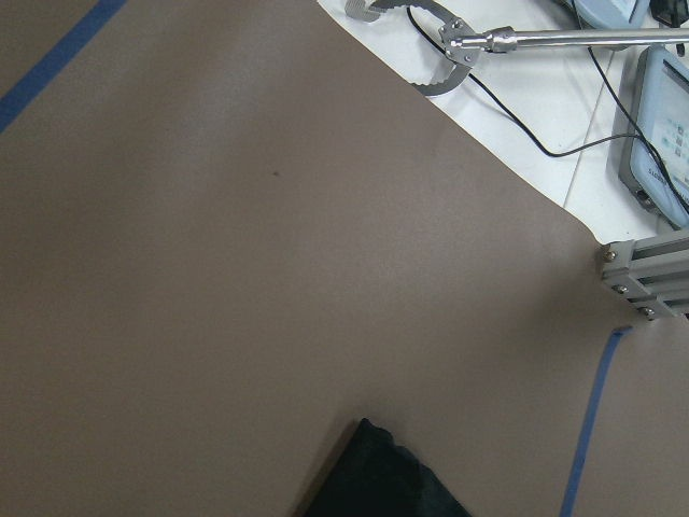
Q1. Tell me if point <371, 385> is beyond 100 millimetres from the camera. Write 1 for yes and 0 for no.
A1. 1

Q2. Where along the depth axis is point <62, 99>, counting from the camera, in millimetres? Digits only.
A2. 245

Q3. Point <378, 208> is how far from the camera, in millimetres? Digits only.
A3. 315

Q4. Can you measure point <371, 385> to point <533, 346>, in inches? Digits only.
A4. 5.1

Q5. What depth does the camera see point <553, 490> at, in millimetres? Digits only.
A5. 333

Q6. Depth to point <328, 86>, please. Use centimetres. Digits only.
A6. 31.5

